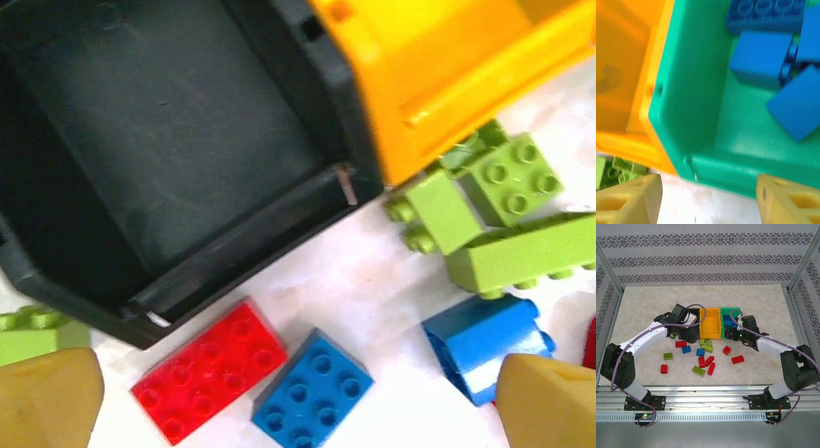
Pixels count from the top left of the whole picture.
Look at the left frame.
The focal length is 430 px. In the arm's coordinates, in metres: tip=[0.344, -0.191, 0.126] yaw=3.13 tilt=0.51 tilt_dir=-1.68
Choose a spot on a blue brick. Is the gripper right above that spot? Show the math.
Blue brick: at (312, 394)
Going straight down, the gripper lands at: (286, 300)
Gap right in the picture ~ 0.011 m
Gap up in the picture ~ -0.039 m
Picture right, in the arm's axes = (cos(yaw), sin(yaw)) = (cos(3.13), sin(3.13)) = (-1.000, 0.012)
Picture up, in the arm's axes = (-sin(yaw), cos(yaw)) = (-0.012, -1.000)
Move = gap right * picture right + gap up * picture up = 0.011 * (-1.000, 0.012) + (-0.039) * (-0.012, -1.000) = (-0.011, 0.039) m
Goal = tip + move = (0.344, -0.191) + (-0.011, 0.039) = (0.333, -0.152) m
Distance to move = sqrt((-0.011)**2 + 0.039**2) = 0.041 m
Lined up (within 0.02 m)? 0.041 >= 0.02, so no
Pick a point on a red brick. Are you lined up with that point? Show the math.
Red brick: at (208, 372)
Going straight down, the gripper lands at: (286, 300)
Gap right in the picture ~ -0.034 m
Gap up in the picture ~ -0.028 m
Picture right, in the arm's axes = (cos(yaw), sin(yaw)) = (cos(3.13), sin(3.13)) = (-1.000, 0.012)
Picture up, in the arm's axes = (-sin(yaw), cos(yaw)) = (-0.012, -1.000)
Move = gap right * picture right + gap up * picture up = -0.034 * (-1.000, 0.012) + (-0.028) * (-0.012, -1.000) = (0.034, 0.028) m
Goal = tip + move = (0.344, -0.191) + (0.034, 0.028) = (0.378, -0.163) m
Distance to move = sqrt(0.034**2 + 0.028**2) = 0.044 m
Lined up (within 0.02 m)? 0.044 >= 0.02, so no
